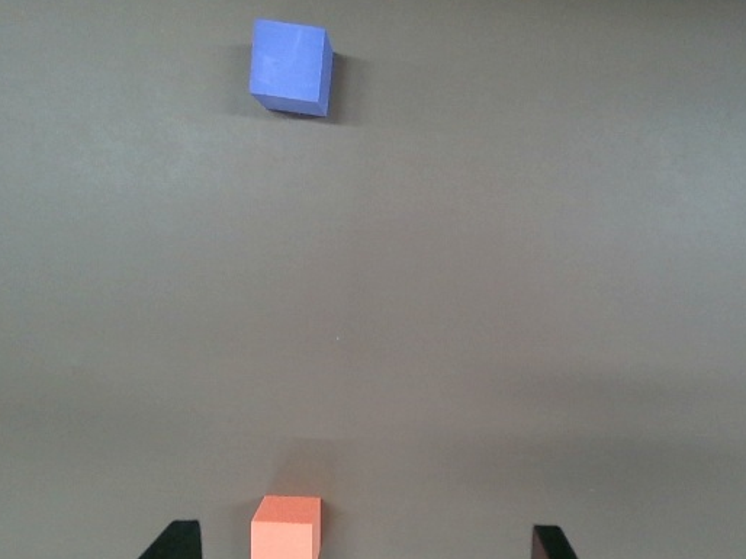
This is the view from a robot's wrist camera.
Input: A graduated filter darkens the photo progressively toward its top edge. Which of the blue block at (293,55) or the orange block at (286,523) gets darkened more?
a. the blue block b. the orange block
Output: a.
Input: Judging by the camera image, is 'the gripper is not to the left of the orange block at (286,523)' true or false?
a. false b. true
Output: b.
Input: If this image were a map with north pointing up, which of the orange block at (286,523) or the blue block at (293,55) would lie further north?
a. the orange block b. the blue block
Output: b.
